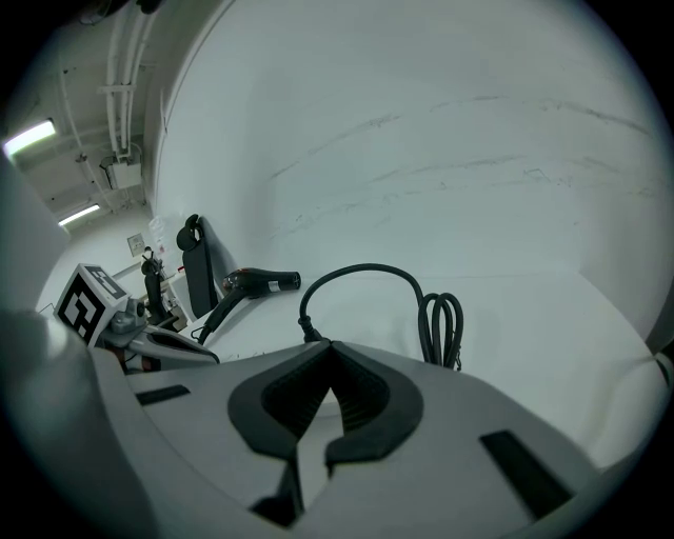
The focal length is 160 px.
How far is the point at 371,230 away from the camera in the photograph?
0.32 m

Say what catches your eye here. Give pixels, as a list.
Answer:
- looped cord (371, 266)

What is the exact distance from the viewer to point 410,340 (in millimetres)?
174

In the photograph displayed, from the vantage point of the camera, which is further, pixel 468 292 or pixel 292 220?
pixel 292 220

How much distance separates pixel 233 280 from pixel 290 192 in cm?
28.9

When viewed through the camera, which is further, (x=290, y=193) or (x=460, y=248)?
(x=290, y=193)

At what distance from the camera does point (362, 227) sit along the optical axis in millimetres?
329

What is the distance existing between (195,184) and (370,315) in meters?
1.10

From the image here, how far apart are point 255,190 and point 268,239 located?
165 mm

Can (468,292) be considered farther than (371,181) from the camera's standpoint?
No

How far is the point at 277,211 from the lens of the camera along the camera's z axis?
16.96 inches

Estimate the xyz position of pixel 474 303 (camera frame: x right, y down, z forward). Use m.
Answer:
(0.206, 0.055, 0.188)

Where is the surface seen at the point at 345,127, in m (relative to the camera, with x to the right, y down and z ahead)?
(0.021, -0.275, 0.255)

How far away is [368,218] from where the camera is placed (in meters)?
0.31

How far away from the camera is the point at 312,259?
1.433ft

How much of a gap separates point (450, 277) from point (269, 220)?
500 millimetres

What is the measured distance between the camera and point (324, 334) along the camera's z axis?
0.757 feet

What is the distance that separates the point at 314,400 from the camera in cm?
8.1
